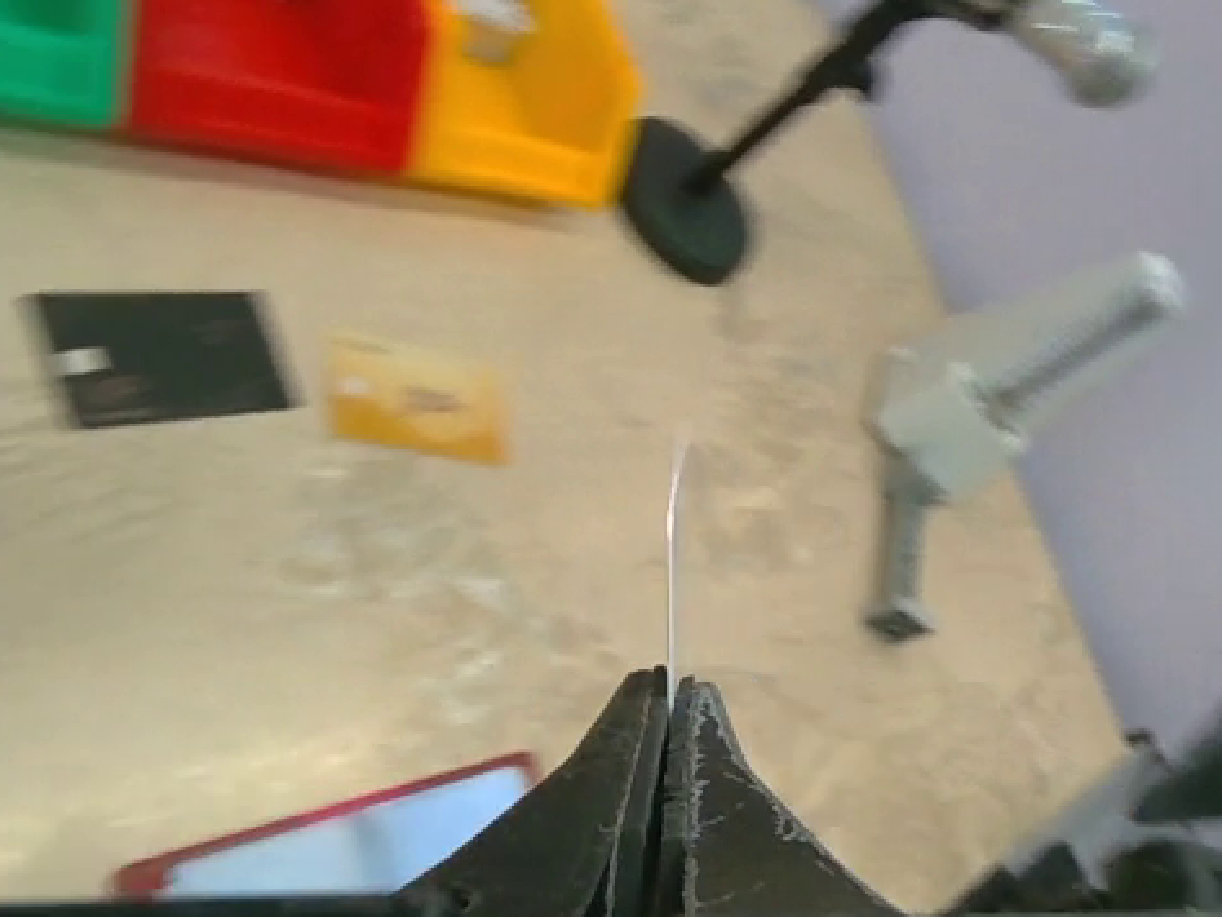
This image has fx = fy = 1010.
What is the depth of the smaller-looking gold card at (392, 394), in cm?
46.5
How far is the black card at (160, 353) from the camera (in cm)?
35.8
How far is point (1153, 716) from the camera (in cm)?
81.6
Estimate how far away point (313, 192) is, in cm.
44.8
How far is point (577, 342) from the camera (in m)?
0.53
